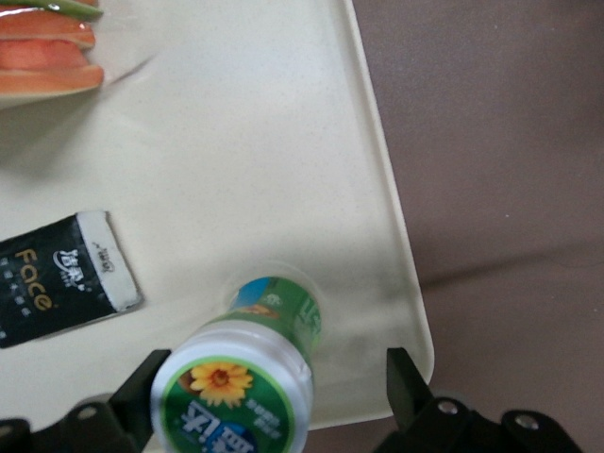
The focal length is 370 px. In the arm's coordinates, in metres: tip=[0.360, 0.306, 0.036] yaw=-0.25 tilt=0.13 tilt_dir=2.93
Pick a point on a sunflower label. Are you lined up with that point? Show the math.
Sunflower label: pixel (237, 391)
Going straight down, the gripper lands at: (283, 352)
Offset right in the picture ~ -0.006 m
Offset up in the picture ~ 0.008 m (measured in the arm's xy plane; from this camera angle, the point appears below the landing spot)
Picture right, in the arm's axes = (cos(yaw), sin(yaw)) = (cos(-0.25), sin(-0.25)) = (0.969, -0.247)
Picture up, in the arm's axes = (-sin(yaw), cos(yaw)) = (0.247, 0.969)
Move = offset right * picture right + offset up * picture up = -0.006 * (0.969, -0.247) + 0.008 * (0.247, 0.969) = (-0.004, 0.009) m
New position = tip + move = (0.360, 0.306) + (-0.004, 0.009) = (0.356, 0.315) m
Distance to move = sqrt((-0.004)**2 + 0.009**2) = 0.010 m
Lined up (within 0.02 m)? 0.010 < 0.02, so yes
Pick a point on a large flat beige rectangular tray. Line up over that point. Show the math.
Large flat beige rectangular tray: pixel (237, 142)
Going straight down, the gripper lands at: (283, 352)
Offset right in the picture ~ -0.030 m
Offset up in the picture ~ 0.093 m
Picture right, in the arm's axes = (cos(yaw), sin(yaw)) = (cos(-0.25), sin(-0.25)) = (0.969, -0.247)
Picture up, in the arm's axes = (-sin(yaw), cos(yaw)) = (0.247, 0.969)
Move = offset right * picture right + offset up * picture up = -0.030 * (0.969, -0.247) + 0.093 * (0.247, 0.969) = (-0.006, 0.098) m
New position = tip + move = (0.360, 0.306) + (-0.006, 0.098) = (0.354, 0.404) m
Distance to move = sqrt((-0.006)**2 + 0.098**2) = 0.098 m
Lined up already (within 0.02 m)? 0.098 >= 0.02, so no
